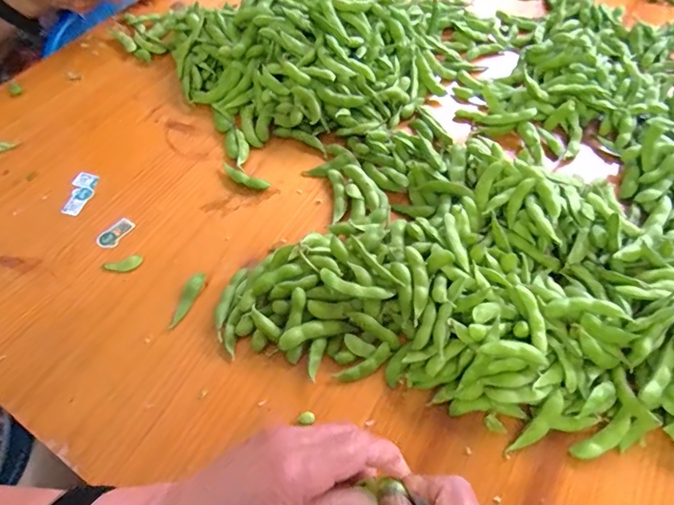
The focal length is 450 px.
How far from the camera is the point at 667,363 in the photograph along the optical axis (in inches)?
12.48

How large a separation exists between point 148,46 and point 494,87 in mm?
425

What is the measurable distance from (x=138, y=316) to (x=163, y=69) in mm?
321

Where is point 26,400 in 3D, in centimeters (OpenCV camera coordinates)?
(-23.2, 11.1, 33.4)

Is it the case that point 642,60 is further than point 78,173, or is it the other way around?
point 642,60

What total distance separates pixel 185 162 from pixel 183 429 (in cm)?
26.5

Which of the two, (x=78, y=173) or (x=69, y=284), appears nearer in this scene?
(x=69, y=284)

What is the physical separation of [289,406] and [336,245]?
129 mm

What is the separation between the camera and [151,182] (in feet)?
1.468

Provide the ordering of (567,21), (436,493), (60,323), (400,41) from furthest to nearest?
1. (567,21)
2. (400,41)
3. (60,323)
4. (436,493)

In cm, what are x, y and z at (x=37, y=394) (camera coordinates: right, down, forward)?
(-22.5, 10.7, 33.5)

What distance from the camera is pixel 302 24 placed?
0.475 meters

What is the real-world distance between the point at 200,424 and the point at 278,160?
10.38 inches

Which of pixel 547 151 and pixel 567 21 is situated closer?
pixel 547 151

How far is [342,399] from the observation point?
334mm

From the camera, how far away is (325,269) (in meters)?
0.353

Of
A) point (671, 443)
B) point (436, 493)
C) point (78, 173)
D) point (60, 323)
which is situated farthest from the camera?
point (78, 173)

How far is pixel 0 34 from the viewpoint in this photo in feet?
1.944

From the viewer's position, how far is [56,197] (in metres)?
0.436

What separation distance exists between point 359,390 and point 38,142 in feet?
1.390

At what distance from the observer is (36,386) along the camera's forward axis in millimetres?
338

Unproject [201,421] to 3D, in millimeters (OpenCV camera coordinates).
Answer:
(-99, 124, 326)

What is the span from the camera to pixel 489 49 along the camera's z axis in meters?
0.560
